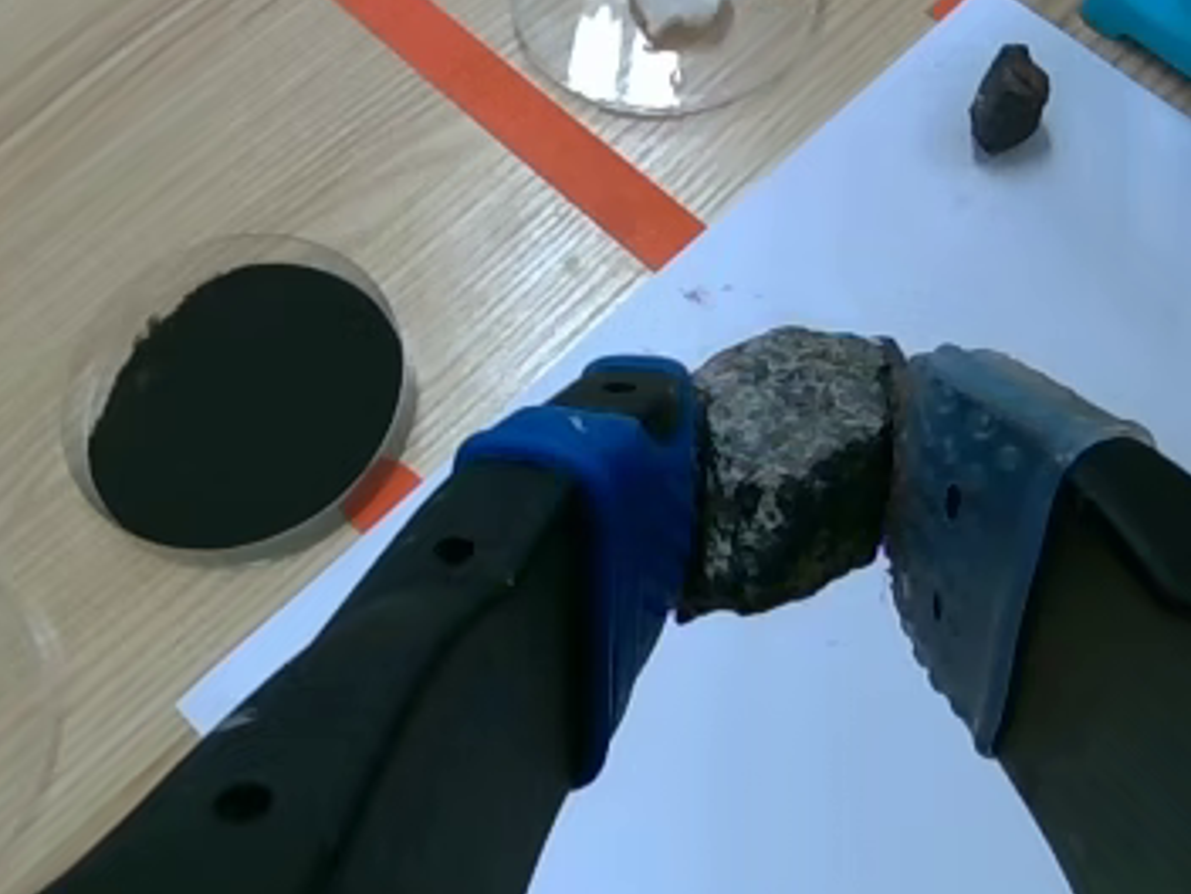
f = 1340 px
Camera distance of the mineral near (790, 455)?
I'd estimate 0.137 m.
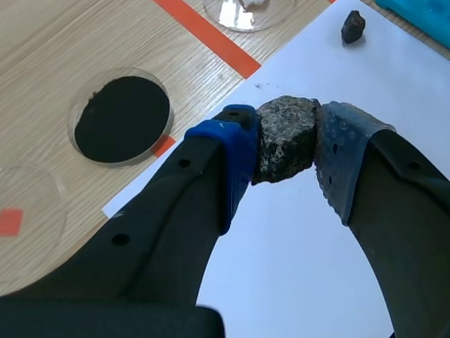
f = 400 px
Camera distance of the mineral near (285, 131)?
I'd estimate 0.137 m.
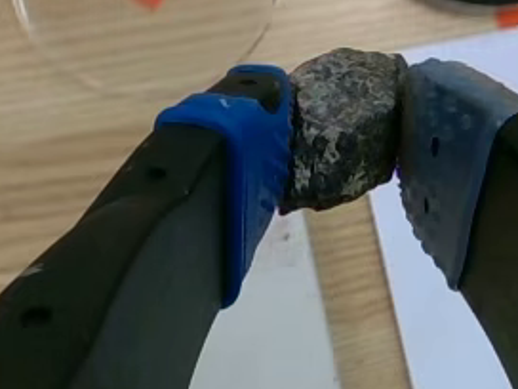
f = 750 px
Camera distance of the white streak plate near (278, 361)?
I'd estimate 0.223 m.
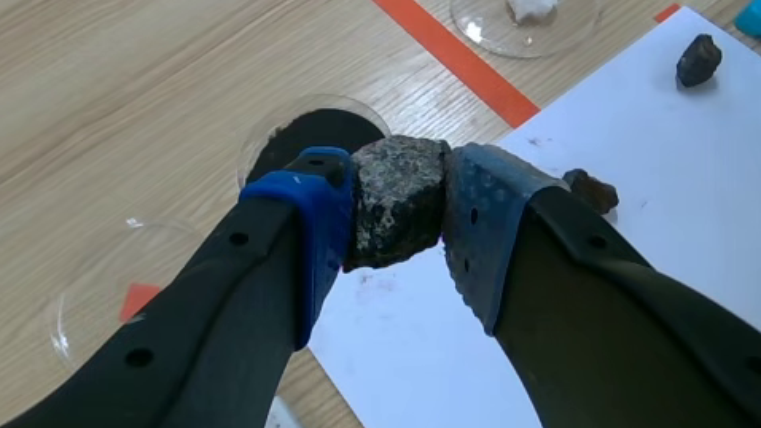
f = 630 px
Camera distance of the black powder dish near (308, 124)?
I'd estimate 0.357 m.
